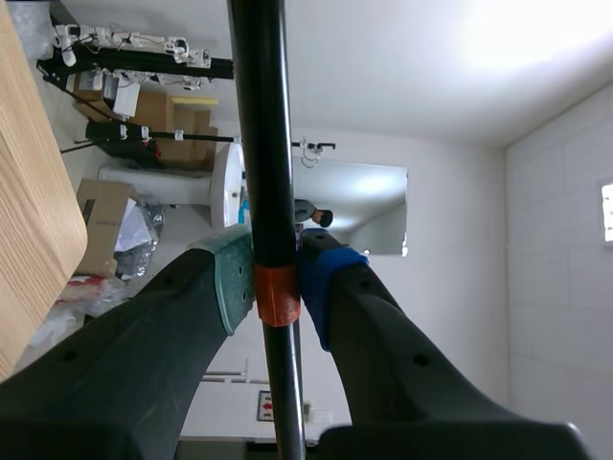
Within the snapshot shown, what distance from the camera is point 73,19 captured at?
1.571 metres

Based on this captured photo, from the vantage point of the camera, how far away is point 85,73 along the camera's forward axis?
1734 millimetres

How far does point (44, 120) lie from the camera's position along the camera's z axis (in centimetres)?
42.0

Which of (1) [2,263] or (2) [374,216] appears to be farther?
(2) [374,216]

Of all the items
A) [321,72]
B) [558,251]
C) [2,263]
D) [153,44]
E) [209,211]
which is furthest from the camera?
[209,211]

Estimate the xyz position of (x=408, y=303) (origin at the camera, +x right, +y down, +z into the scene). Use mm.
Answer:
(623, 489, 2429)

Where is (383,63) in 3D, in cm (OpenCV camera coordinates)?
(33.5, -77.4, 175.8)

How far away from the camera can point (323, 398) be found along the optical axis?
2309 millimetres

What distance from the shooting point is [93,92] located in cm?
177.6

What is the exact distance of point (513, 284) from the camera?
2416 millimetres

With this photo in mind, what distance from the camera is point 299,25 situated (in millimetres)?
1540

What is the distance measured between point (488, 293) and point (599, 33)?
1.576 m

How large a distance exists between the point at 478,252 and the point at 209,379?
1852 mm

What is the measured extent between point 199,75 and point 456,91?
128.1 cm

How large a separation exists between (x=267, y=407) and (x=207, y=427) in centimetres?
38.9

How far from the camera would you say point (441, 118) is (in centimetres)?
223.4

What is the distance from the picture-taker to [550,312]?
2.085 metres

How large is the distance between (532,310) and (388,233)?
970mm

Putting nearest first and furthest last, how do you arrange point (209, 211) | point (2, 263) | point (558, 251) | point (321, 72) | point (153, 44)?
1. point (2, 263)
2. point (153, 44)
3. point (321, 72)
4. point (558, 251)
5. point (209, 211)

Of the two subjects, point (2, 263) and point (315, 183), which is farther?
point (315, 183)

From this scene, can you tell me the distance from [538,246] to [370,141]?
122.6cm

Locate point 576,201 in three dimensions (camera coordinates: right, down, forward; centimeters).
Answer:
(138.2, -13.7, 193.9)

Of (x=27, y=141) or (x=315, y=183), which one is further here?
(x=315, y=183)
